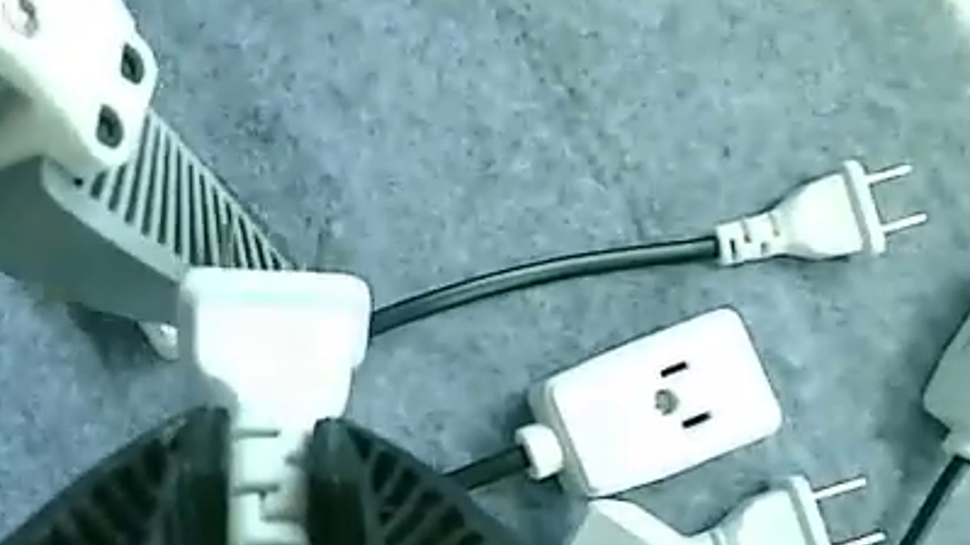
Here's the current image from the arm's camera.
<question>Actual length of the single white socket @ 645,400, please.</question>
<answer>51 millimeters</answer>
<question>How wide should I open the fingers to get around the single white socket @ 645,400?</question>
<answer>30 millimeters</answer>
<question>For my depth test, please say which of the white corded block @ 271,356 and the single white socket @ 645,400 is the farther object.</question>
<answer>The single white socket</answer>
<question>Quick one: depth of the loose two-prong plug @ 805,225?</question>
<answer>273 millimeters</answer>
